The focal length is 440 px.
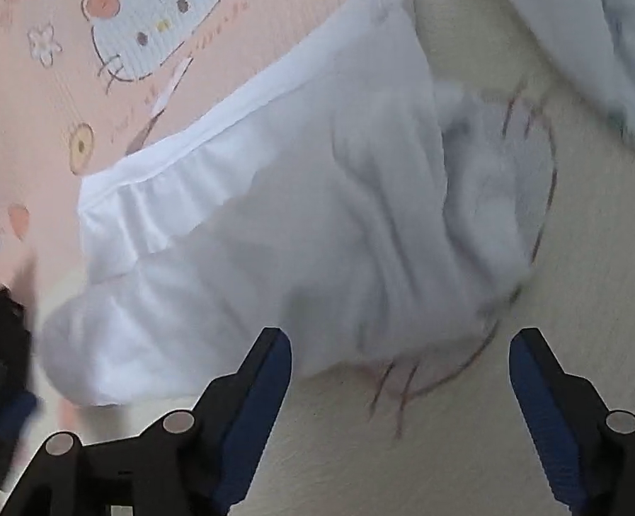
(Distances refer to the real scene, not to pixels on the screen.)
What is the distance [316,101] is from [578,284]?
163 millimetres

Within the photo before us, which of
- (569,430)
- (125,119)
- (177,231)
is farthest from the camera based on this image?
(125,119)

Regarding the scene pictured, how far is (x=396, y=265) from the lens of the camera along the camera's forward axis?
15.2cm

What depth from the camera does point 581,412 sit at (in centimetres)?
7.1

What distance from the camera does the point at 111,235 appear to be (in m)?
0.352

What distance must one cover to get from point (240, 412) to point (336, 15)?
239 mm

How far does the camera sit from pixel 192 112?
31.7cm

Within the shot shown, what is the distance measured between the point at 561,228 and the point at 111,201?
0.368m

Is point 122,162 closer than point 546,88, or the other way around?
point 546,88

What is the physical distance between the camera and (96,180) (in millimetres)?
412

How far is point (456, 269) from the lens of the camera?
145 mm

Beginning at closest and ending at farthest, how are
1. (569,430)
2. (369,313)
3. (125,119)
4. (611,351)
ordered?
(569,430), (611,351), (369,313), (125,119)

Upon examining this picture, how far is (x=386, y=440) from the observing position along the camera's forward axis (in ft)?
0.494

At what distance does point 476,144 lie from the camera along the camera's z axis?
0.154 m

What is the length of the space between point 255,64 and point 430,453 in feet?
0.855

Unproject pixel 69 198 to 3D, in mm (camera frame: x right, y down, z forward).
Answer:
(-303, -62, 461)

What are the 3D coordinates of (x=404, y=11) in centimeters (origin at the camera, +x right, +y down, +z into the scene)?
(4.2, -13.2, 20.5)

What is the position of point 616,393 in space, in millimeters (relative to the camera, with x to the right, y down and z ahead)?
(89, 45, 107)

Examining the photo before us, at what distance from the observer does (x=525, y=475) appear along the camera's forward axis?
4.64 inches

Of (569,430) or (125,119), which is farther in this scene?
(125,119)

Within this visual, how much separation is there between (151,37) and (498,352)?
1.464ft

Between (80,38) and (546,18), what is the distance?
0.469 m

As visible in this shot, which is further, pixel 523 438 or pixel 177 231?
pixel 177 231
